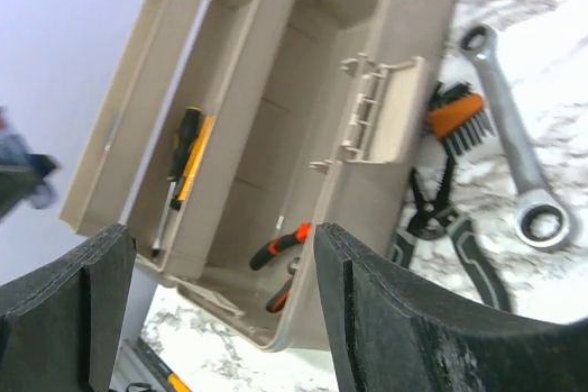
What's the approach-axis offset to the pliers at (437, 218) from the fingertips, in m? About 0.138 m.
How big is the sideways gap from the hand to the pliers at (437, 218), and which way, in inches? 7.0 in to the right.
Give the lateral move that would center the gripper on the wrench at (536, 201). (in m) 0.222 m to the right.
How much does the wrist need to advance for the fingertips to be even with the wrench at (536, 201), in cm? About 10.8 cm.
